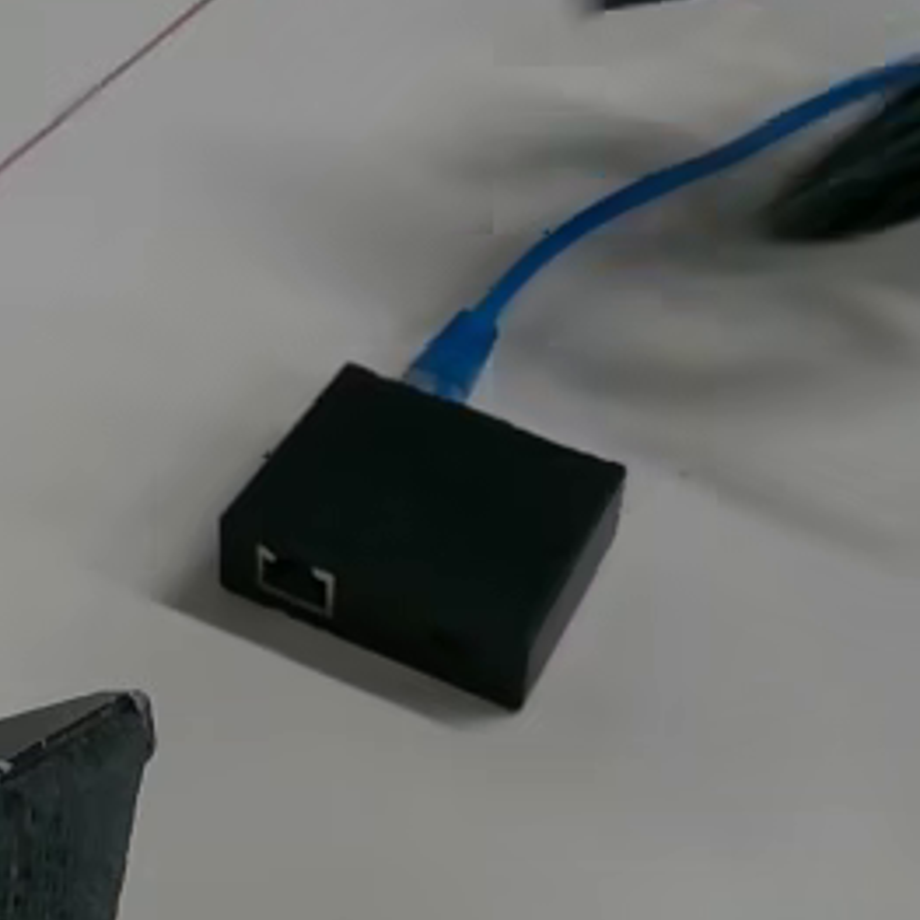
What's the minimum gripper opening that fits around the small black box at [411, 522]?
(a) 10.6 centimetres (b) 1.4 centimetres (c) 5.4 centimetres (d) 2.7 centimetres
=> (c) 5.4 centimetres
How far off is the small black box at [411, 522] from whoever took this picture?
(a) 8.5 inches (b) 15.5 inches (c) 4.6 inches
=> (a) 8.5 inches
